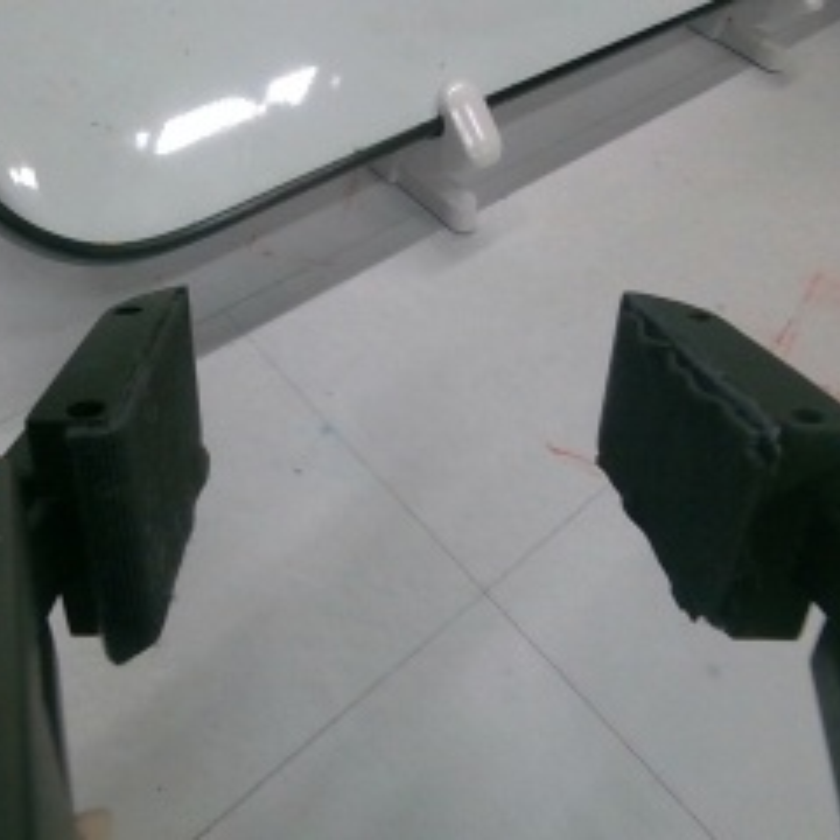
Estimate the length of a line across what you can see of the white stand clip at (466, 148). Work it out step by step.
Actual size: about 3.2 cm
Edges: (421, 204), (492, 117)
Size in the image = sqrt((492 - 421)^2 + (204 - 117)^2) = 112 px
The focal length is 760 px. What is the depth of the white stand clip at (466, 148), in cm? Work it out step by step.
Depth = focal length * actual size / size in the image = 760 * 3.2 / 112 = 21.7 cm
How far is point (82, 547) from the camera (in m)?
0.084
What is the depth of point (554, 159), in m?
0.244
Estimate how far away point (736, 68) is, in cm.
29.1
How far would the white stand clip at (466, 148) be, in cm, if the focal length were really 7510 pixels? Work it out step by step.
Depth = focal length * actual size / size in the image = 7510 * 3.2 / 112 = 214.6 cm
